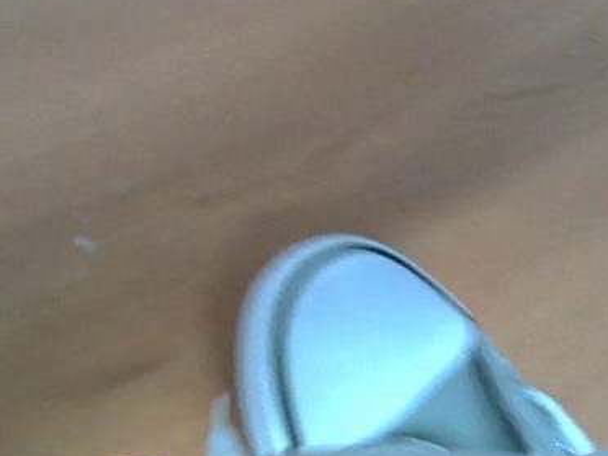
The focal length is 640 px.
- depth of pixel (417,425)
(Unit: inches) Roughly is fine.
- 7 inches
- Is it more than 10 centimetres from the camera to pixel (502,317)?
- yes
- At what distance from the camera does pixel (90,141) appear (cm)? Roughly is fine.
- 23 centimetres
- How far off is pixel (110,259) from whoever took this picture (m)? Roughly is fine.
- 0.21 metres
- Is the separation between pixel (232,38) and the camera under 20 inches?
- yes
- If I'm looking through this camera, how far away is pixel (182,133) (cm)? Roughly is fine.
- 24 centimetres
